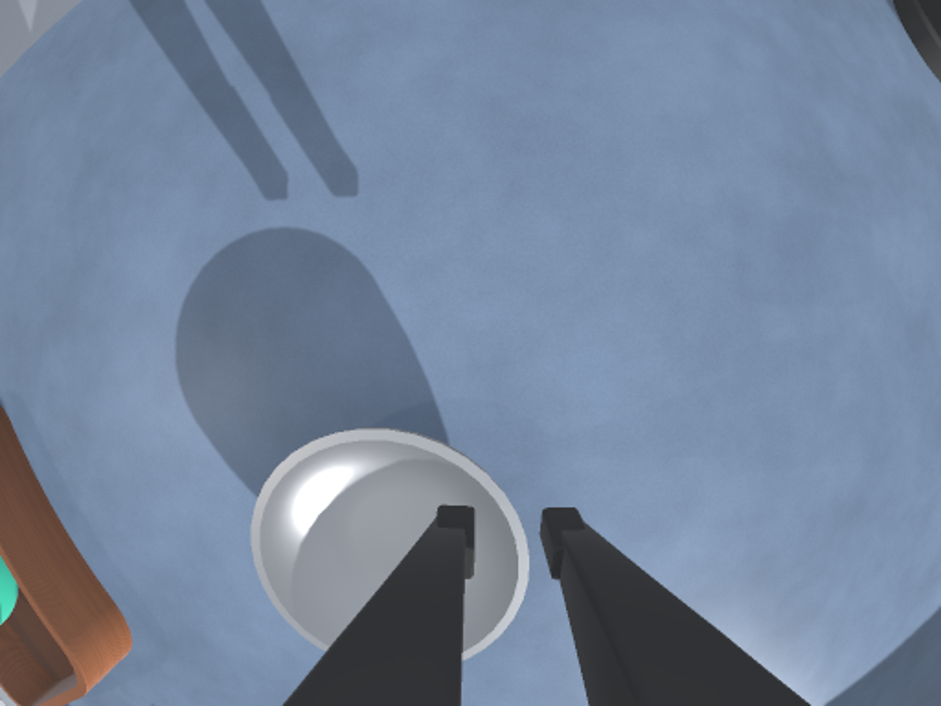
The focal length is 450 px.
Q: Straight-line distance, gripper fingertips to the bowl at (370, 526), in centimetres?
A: Around 6.0 centimeters to the bowl at (370, 526).
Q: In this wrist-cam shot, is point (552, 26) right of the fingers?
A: yes
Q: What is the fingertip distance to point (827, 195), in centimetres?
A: Something like 17.7 centimeters.
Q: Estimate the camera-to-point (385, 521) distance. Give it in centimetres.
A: Point (385, 521) sits about 14.0 centimeters away.
